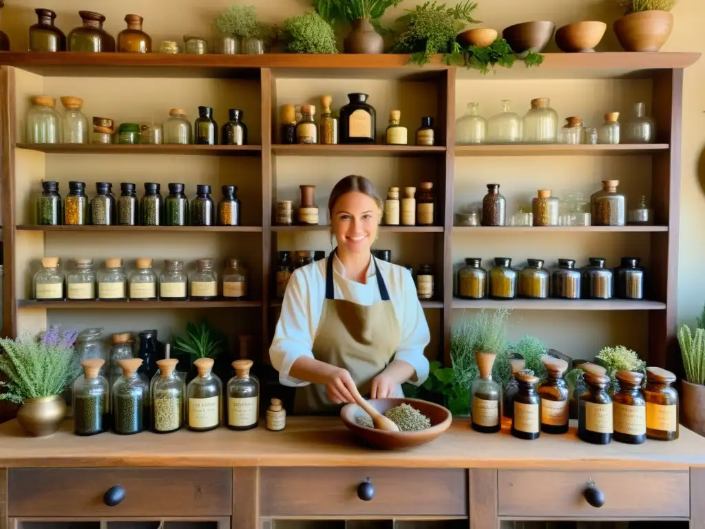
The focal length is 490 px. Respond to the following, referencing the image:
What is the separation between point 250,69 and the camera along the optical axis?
201cm

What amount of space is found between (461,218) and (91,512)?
168 centimetres

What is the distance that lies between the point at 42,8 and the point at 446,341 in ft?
7.16

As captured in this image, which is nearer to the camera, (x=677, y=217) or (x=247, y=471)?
(x=247, y=471)

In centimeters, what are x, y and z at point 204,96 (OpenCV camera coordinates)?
(-66, -75, 220)

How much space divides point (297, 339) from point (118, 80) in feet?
4.83

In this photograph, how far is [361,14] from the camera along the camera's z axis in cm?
202

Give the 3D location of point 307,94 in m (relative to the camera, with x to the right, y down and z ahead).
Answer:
(-0.20, -0.76, 2.21)

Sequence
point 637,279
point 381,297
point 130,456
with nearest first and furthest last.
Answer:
point 130,456
point 381,297
point 637,279

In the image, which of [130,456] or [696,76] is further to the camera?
[696,76]

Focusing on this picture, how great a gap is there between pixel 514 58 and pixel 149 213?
158 cm

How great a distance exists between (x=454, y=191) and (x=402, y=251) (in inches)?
14.1

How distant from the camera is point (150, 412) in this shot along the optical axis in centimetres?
164

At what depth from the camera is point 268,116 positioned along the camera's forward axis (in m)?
1.96

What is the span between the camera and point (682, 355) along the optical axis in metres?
1.89

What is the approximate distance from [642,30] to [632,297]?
107 cm

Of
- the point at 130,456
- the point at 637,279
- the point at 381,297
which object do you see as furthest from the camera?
the point at 637,279

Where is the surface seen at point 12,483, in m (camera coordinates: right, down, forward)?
(-1.00, 0.65, 1.46)

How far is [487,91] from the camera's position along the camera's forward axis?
2213mm

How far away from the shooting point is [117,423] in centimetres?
159

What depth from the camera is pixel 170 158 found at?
7.25 ft

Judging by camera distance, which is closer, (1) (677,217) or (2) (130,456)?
(2) (130,456)

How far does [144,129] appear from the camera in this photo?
82.4 inches
